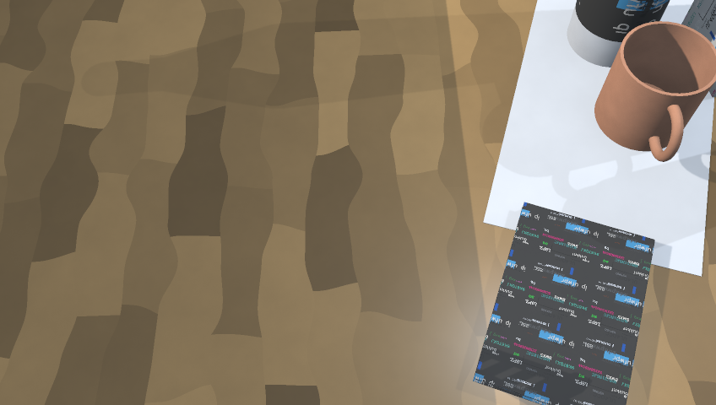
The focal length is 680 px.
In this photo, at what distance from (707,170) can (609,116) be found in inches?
4.35

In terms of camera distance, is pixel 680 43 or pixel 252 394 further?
pixel 680 43

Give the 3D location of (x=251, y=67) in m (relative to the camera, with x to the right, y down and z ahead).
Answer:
(-0.120, -0.151, 0.765)

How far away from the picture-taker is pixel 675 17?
2.553 ft

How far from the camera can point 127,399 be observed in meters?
0.591

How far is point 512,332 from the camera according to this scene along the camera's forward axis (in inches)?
23.49

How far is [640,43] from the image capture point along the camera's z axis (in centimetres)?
67.8

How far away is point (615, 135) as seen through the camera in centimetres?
69.2

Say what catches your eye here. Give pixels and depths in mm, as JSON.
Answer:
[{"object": "mug", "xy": [662, 69], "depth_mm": 705}]

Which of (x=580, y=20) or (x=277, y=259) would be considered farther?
(x=580, y=20)

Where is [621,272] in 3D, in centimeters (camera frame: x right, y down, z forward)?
(24.0, 6.3, 62.0)

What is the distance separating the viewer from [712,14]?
2.290ft

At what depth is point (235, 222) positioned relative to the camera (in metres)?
0.671

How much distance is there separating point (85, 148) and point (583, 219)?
512mm

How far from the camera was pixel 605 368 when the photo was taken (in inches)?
22.77

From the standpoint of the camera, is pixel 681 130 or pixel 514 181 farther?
pixel 514 181

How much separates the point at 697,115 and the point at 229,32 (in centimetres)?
52.1

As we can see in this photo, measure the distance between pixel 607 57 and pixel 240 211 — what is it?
42.3 cm
